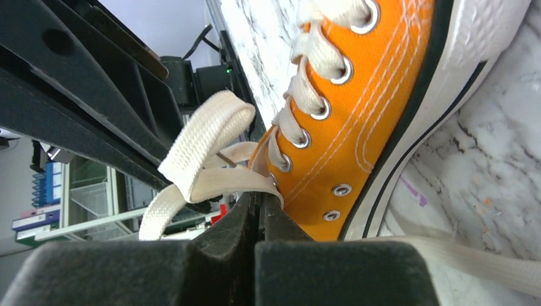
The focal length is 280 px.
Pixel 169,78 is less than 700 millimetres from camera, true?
yes
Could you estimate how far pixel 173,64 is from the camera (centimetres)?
41.8 centimetres
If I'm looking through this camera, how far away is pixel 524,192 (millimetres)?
89 millimetres
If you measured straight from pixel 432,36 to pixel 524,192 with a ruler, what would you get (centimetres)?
6.1 centimetres
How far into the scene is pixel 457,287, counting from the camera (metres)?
0.123 metres
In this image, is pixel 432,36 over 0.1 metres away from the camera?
no
